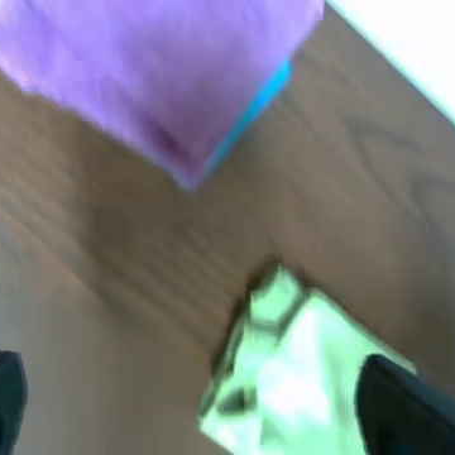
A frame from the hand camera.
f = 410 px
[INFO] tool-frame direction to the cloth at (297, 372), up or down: down
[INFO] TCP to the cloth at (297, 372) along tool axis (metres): 0.137
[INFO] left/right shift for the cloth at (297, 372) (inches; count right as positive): 3.0
